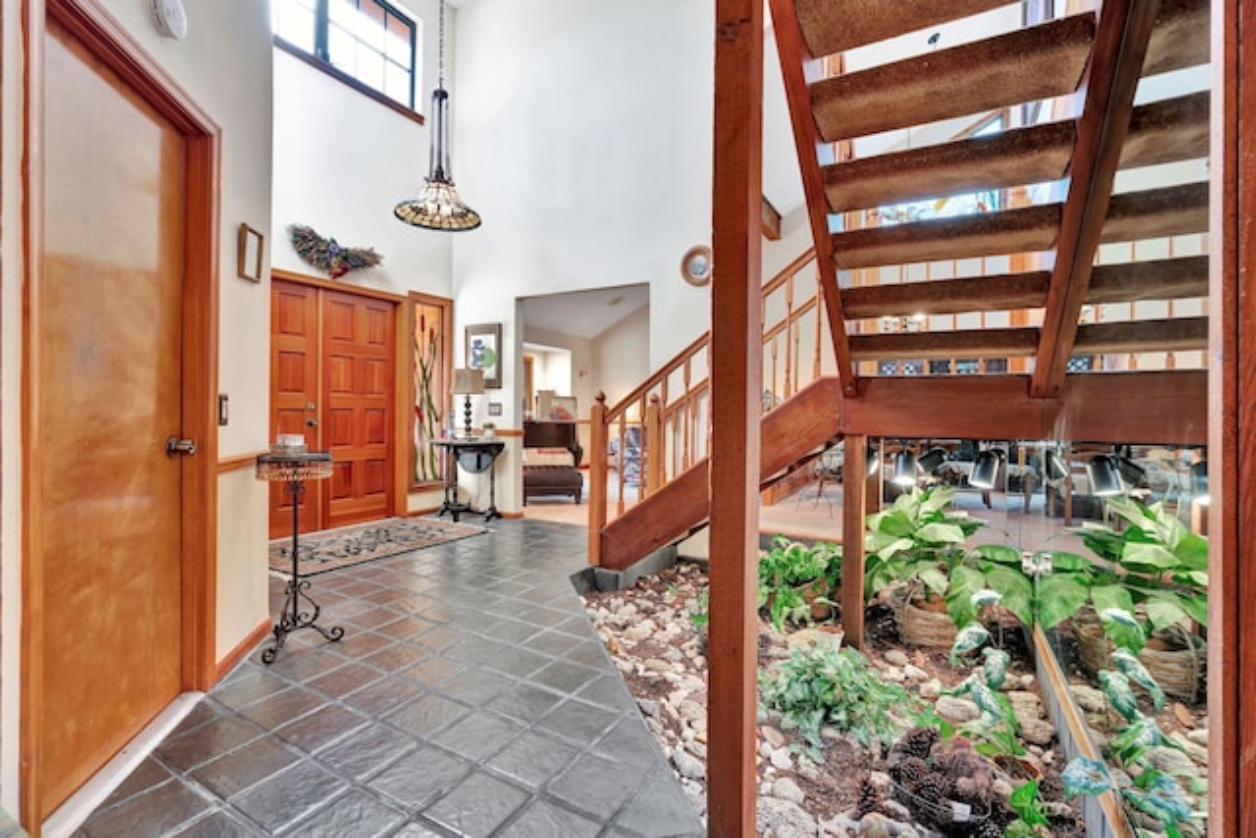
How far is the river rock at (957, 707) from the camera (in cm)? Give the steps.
Opposite edges: (934, 705), (980, 715)
Real size ~ 18.2 cm
Size in pixels = sqrt((980 - 934)**2 + (715 - 705)**2) = 47 px
Focal length ~ 560 px
Distance = focal length * real size / size in pixels = 560 * 18.2 / 47 = 216.9 cm
